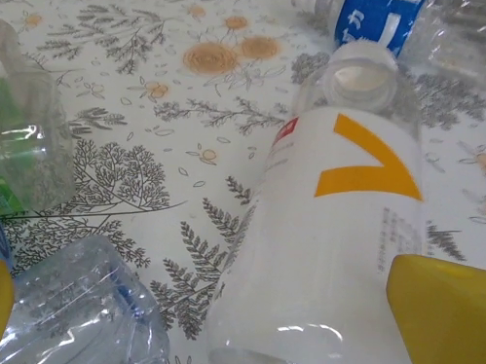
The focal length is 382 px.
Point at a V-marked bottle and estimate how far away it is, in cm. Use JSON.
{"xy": [339, 211], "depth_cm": 12.1}
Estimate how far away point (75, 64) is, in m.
0.278
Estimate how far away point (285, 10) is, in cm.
33.6
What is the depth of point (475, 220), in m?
0.195
